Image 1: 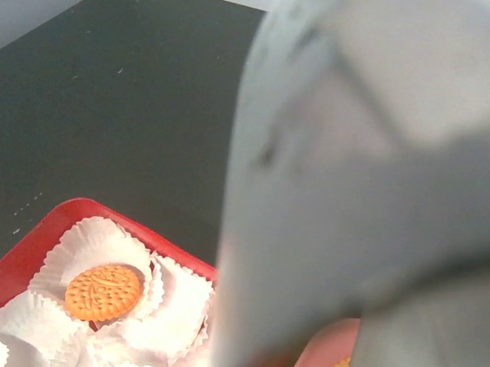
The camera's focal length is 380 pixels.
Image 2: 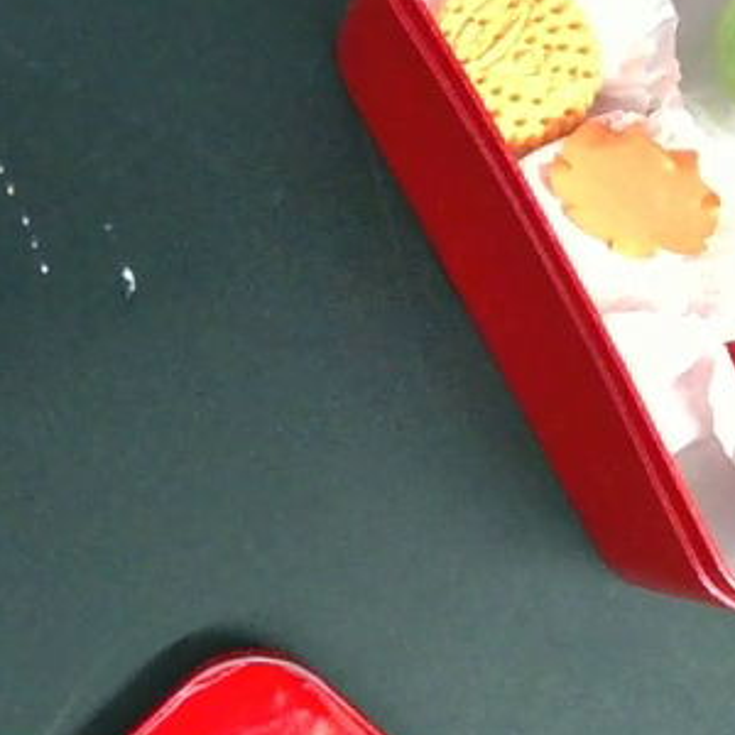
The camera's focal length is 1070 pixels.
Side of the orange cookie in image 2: right.
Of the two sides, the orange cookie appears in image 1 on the left.
